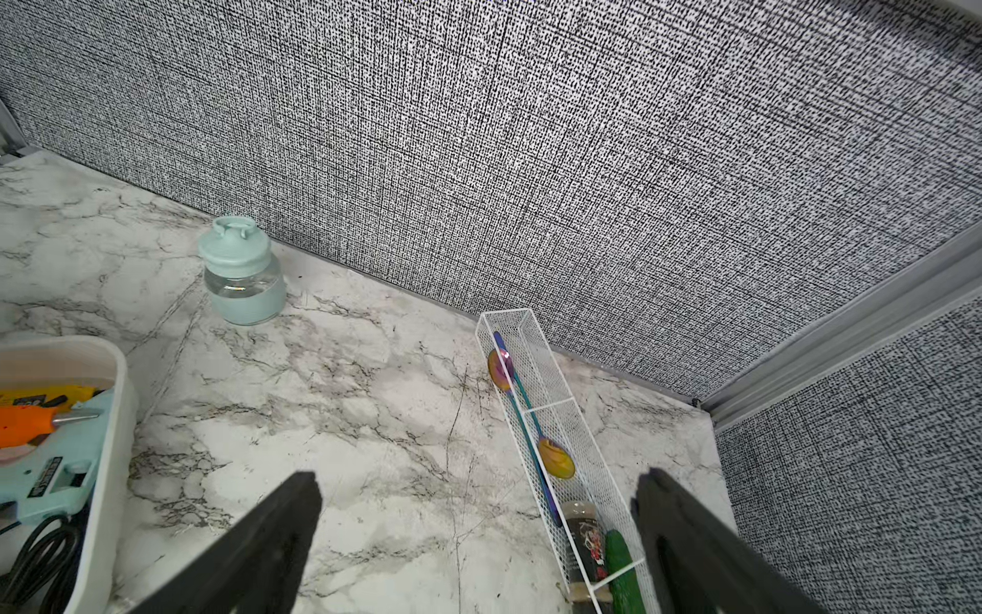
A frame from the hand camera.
**Question:** How far does the TCP still need to travel forward to reach the level of the light blue cap at x=233, y=246? Reply in plain English.
**Answer:** The fingertips would draw level with the light blue cap at x=233, y=246 after a forward move of 29.7 cm.

**Question:** The light blue cap at x=233, y=246, left or right of the fingertips, and how much? Reply in plain English.
**Answer:** The off-center distance of the light blue cap at x=233, y=246 from the gripper centerline is 27.3 cm left.

